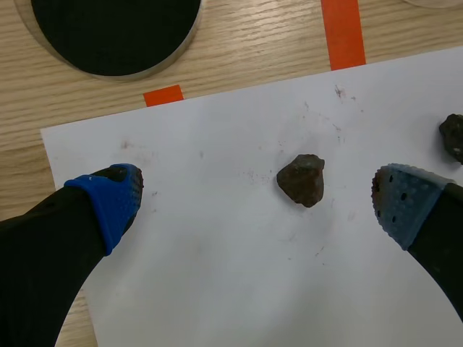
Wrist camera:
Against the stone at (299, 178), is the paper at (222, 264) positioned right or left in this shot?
left
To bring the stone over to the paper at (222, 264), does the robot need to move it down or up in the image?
down
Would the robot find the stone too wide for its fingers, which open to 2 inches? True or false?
False
